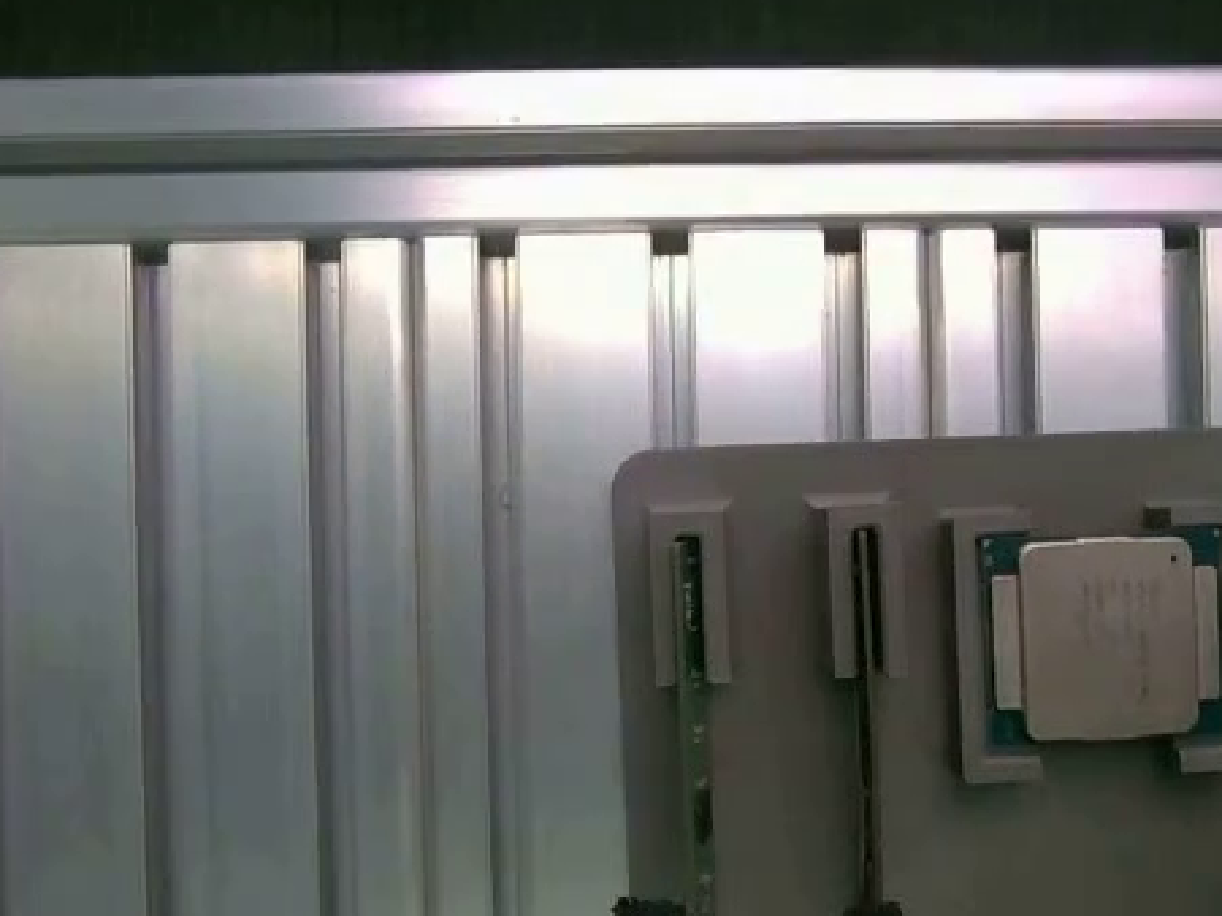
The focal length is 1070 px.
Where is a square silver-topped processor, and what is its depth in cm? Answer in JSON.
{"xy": [1109, 605], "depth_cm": 22.6}
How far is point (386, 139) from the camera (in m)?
0.244
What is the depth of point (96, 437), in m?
0.241
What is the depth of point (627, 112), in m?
0.244
